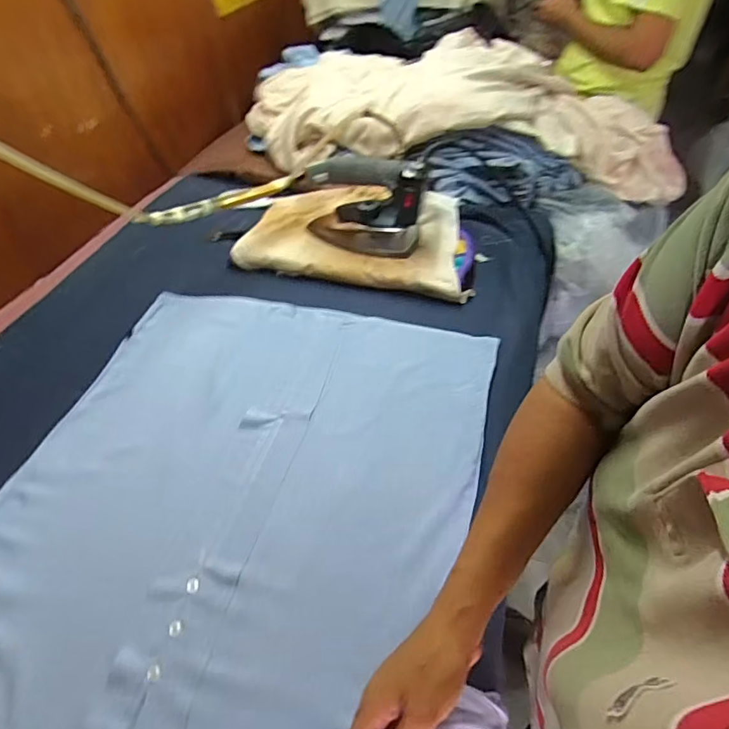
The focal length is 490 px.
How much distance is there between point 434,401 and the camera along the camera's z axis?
0.617m

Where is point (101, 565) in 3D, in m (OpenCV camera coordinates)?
(-0.262, 0.200, 0.491)

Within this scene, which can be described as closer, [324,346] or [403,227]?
[324,346]

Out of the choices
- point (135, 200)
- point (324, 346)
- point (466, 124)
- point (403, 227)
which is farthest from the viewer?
point (135, 200)

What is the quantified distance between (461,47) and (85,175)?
755mm

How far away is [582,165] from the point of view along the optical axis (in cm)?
93.0

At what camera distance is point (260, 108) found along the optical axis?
109.1 centimetres

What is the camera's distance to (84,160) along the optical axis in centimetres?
88.8

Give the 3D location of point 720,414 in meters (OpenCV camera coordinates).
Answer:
(0.173, 0.024, 0.240)

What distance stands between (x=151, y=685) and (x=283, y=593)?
12.7 cm

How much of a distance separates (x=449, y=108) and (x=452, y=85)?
5.4 cm

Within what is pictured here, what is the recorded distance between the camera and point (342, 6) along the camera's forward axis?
1.343 metres

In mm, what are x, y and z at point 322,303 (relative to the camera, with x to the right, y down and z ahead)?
(-65, -94, 760)

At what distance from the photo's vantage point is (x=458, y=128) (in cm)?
86.9

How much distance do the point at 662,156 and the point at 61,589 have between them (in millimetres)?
1171

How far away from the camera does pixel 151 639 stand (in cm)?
43.9

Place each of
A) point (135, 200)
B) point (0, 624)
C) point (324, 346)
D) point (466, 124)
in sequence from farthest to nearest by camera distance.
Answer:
point (135, 200), point (466, 124), point (324, 346), point (0, 624)

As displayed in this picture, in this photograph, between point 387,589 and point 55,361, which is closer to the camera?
point 387,589

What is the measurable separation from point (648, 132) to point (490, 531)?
94.9 cm

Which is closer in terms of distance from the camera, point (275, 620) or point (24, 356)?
point (275, 620)

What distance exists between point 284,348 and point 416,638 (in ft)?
1.450

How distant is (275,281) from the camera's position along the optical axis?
81.6 cm

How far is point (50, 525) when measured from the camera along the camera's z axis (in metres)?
0.520
